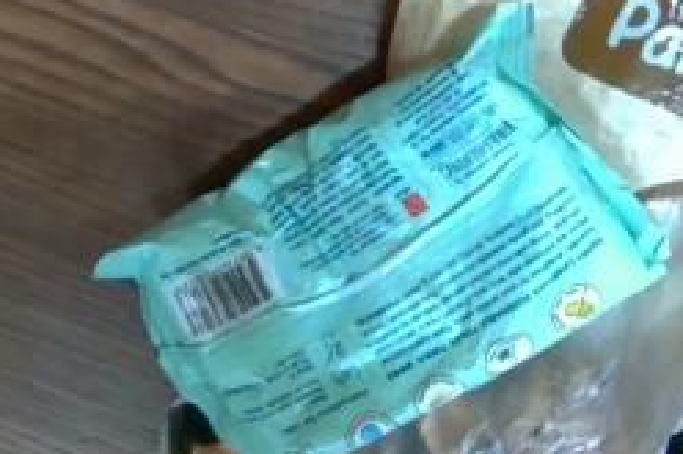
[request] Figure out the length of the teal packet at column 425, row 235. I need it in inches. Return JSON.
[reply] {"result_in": 4.5}
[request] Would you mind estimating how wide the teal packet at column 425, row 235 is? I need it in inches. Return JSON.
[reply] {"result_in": 2.9}
